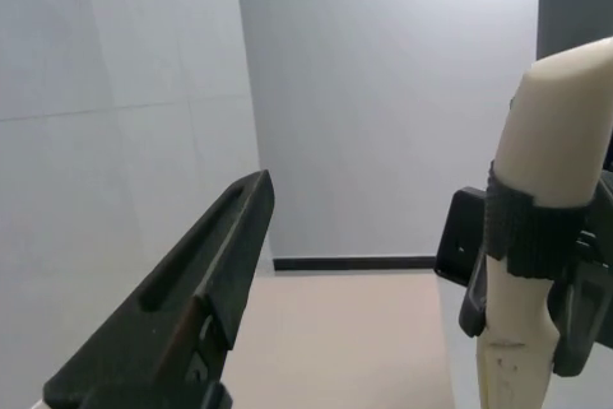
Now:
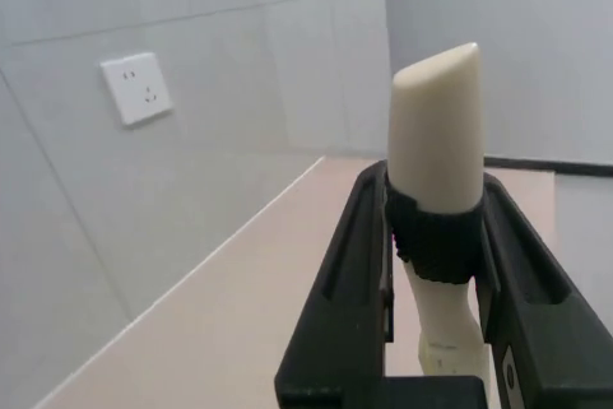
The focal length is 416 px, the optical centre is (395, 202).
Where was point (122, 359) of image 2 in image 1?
out of view
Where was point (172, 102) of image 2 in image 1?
out of view
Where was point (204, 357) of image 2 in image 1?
out of view
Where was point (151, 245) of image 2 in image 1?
out of view
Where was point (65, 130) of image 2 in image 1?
out of view
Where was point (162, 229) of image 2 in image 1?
out of view
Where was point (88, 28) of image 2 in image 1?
out of view
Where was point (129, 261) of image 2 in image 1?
out of view
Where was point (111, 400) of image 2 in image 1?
out of view
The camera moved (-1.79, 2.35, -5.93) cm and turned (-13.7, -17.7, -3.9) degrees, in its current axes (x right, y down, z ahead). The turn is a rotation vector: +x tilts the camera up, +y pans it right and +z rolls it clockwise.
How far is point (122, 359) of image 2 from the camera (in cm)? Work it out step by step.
Match in image 1: out of view, so can't triangulate
Estimated depth ≈ 55.3 cm
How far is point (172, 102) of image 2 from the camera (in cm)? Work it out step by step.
Match in image 1: out of view, so can't triangulate
Estimated depth ≈ 65.0 cm
